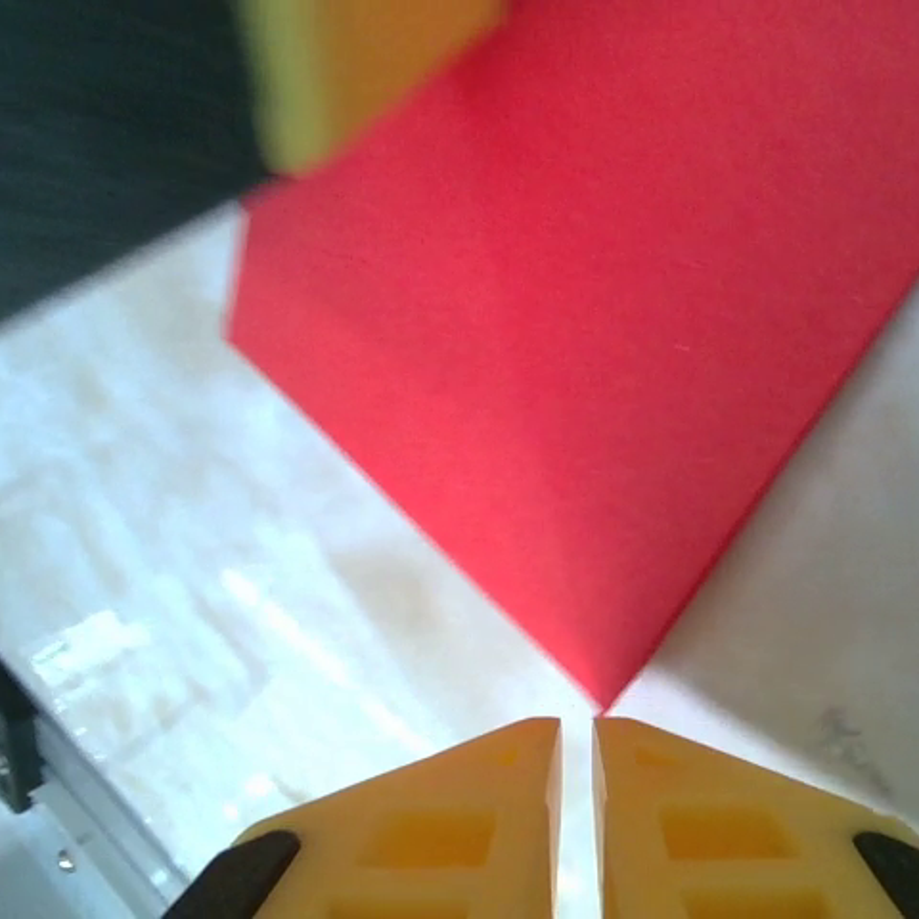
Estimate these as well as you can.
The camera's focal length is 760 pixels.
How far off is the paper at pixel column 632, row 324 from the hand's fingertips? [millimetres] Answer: around 53 mm
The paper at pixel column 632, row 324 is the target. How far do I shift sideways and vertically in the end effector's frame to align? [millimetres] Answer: right: 6 mm and up: 49 mm
